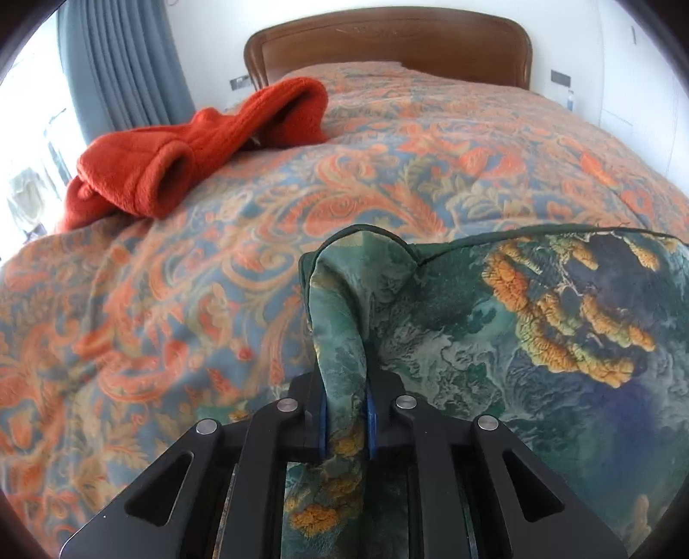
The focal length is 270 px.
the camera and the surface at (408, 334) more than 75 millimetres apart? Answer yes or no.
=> yes
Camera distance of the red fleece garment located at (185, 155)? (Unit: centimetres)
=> 28.3
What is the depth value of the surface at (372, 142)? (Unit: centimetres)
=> 29.5
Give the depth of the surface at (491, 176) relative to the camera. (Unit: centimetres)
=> 24.0
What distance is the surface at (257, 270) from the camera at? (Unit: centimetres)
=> 18.7
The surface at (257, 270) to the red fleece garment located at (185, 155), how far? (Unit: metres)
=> 0.243
